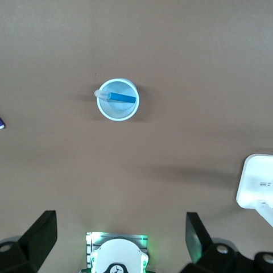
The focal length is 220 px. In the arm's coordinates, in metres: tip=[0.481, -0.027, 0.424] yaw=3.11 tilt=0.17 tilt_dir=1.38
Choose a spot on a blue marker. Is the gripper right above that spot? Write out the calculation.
Blue marker: at (119, 97)
Going straight down, the gripper lands at: (136, 113)
Error right in the image ≈ -0.038 m
Error up in the image ≈ 0.048 m
Image right, in the arm's axes = (cos(yaw), sin(yaw)) = (cos(3.11), sin(3.11)) = (-1.000, 0.032)
Image up, in the arm's axes = (-sin(yaw), cos(yaw)) = (-0.032, -1.000)
Move = error right * image right + error up * image up = -0.038 * (-1.000, 0.032) + 0.048 * (-0.032, -1.000) = (0.036, -0.049) m
Goal = tip + move = (0.481, -0.027) + (0.036, -0.049) = (0.517, -0.076) m
Length of the move = sqrt(0.036^2 + (-0.049)^2) = 0.061 m
Lined up (within 0.02 m)? 0.061 >= 0.02, so no
